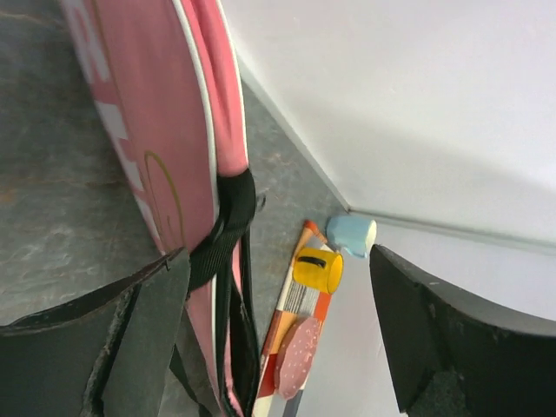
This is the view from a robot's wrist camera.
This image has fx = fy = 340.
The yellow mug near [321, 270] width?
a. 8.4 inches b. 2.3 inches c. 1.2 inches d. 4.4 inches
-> d
